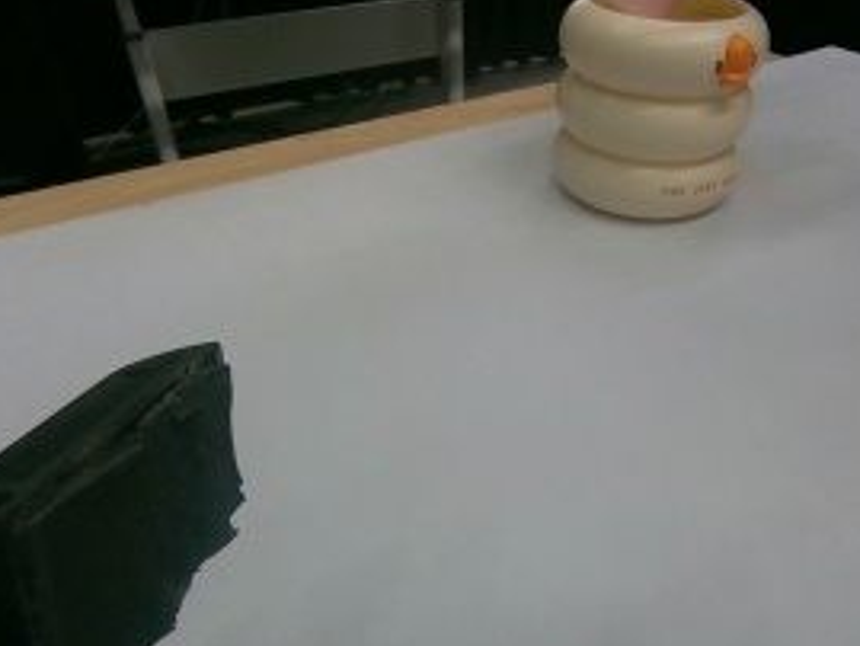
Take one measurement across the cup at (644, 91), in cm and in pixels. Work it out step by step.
True span ≈ 9.7 cm
Edge pixels: (557, 87), (752, 97)
Span in the image = √((752 - 557)² + (97 - 87)²) = 195 px
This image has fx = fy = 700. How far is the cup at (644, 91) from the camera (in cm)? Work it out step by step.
Depth = focal length × true span / span in the image = 700 × 9.7 / 195 = 34.8 cm
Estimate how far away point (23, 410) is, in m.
0.250
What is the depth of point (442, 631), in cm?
18.9
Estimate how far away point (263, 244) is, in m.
0.346
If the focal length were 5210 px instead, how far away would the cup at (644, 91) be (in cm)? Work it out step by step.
Depth = focal length × true span / span in the image = 5210 × 9.7 / 195 = 259.2 cm
